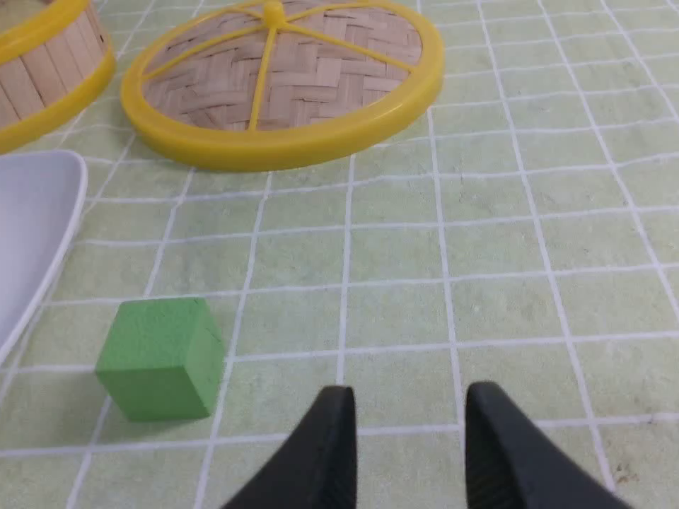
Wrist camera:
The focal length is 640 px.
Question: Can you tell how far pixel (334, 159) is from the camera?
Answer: Roughly 0.392m from the viewpoint.

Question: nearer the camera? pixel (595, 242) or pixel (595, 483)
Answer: I'd say pixel (595, 483).

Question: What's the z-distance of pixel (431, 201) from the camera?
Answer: Around 0.350m.

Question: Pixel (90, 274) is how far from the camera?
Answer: About 0.342m.

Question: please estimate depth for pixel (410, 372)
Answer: It's roughly 0.266m from the lens.

